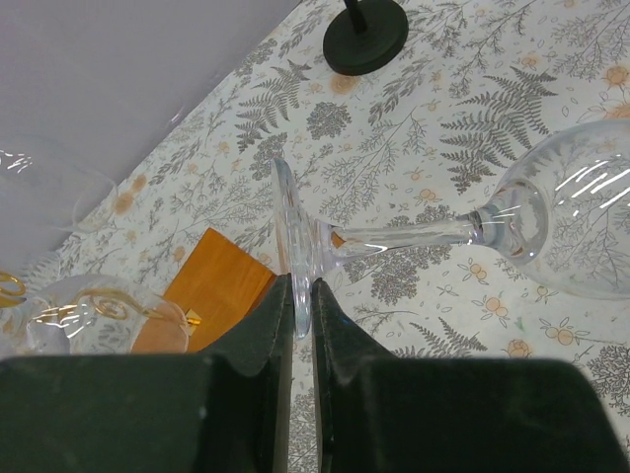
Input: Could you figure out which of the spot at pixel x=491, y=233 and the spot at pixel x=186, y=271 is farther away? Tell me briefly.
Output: The spot at pixel x=186, y=271 sits farther back.
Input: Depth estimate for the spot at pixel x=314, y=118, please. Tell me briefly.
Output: About 51.2 centimeters.
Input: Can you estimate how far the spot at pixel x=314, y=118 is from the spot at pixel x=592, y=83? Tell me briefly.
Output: About 30.4 centimeters apart.
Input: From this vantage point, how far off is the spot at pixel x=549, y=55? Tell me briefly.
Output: It's about 41.5 centimeters away.
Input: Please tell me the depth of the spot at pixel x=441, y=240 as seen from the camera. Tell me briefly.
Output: Maybe 15.7 centimeters.
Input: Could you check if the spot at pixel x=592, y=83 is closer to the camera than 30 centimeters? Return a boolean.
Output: false
